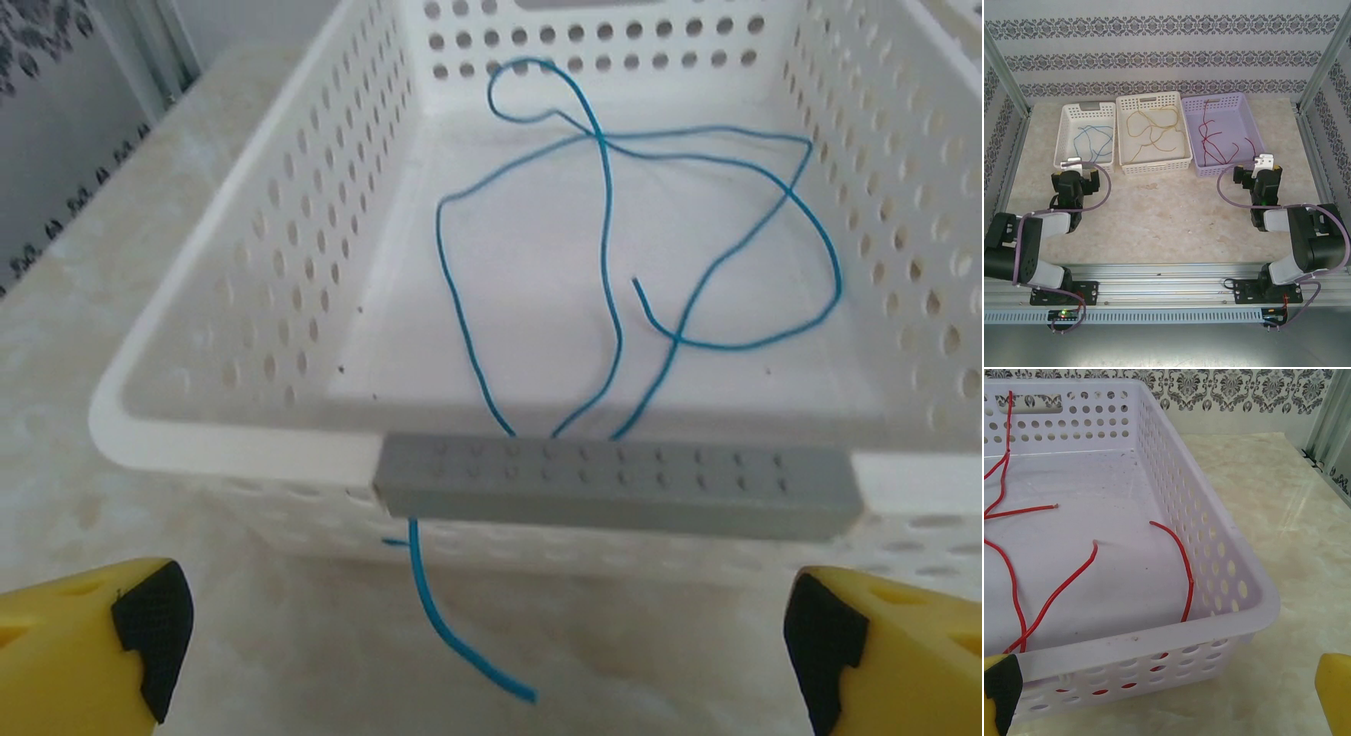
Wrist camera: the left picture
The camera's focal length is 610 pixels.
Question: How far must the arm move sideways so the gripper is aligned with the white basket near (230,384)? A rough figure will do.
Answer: 7 centimeters to the left, approximately.

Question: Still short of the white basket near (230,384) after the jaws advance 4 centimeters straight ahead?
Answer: Yes

